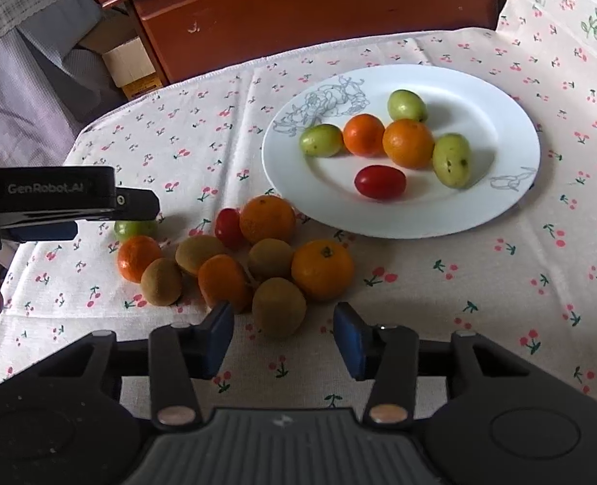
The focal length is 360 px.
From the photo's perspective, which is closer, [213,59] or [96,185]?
[96,185]

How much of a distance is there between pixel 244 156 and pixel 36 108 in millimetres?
457

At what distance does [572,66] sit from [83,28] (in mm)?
739

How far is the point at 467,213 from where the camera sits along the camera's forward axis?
0.19 meters

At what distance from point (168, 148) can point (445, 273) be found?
0.28 m

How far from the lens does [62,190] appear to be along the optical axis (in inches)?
5.29

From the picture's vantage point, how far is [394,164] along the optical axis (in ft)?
0.78

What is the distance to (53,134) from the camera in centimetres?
49.9

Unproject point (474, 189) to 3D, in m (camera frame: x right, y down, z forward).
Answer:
(0.109, -0.031, 0.201)

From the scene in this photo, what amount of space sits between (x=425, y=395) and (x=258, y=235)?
0.13 metres

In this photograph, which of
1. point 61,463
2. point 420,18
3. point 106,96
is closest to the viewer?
point 61,463

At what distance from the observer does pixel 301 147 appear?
0.25m

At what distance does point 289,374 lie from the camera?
0.17 meters

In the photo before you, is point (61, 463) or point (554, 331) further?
point (554, 331)

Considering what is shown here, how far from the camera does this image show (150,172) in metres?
0.31

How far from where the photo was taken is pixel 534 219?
0.614 ft

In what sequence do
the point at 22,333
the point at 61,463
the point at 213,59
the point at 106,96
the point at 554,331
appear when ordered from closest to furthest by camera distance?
the point at 61,463
the point at 554,331
the point at 22,333
the point at 213,59
the point at 106,96

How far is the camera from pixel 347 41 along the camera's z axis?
374mm

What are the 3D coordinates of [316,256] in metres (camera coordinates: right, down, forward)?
(0.009, 0.007, 0.179)

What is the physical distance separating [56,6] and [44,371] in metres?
0.68

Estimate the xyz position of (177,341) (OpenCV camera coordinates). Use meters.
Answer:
(-0.029, 0.025, 0.083)

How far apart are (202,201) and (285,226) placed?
3.51 inches

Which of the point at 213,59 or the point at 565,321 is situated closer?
the point at 565,321
